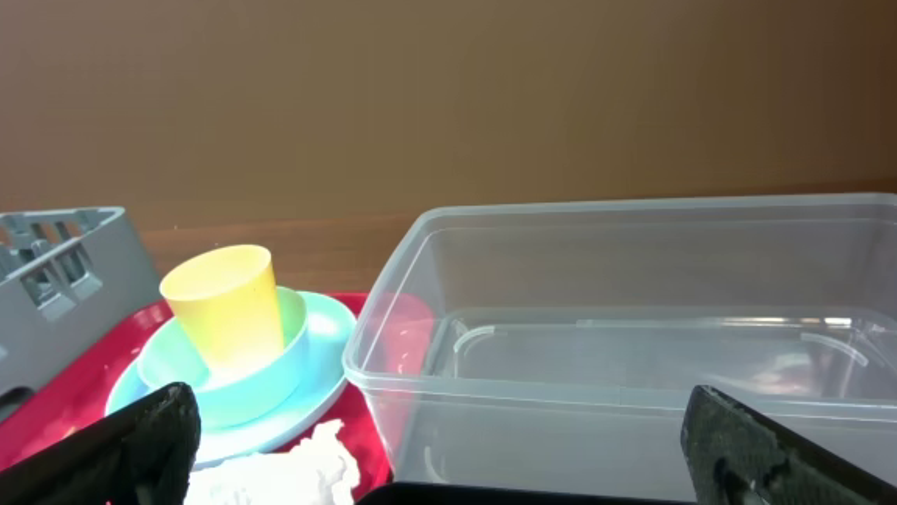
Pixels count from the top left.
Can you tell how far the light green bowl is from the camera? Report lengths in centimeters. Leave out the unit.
37.1

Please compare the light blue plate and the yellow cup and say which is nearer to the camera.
yellow cup

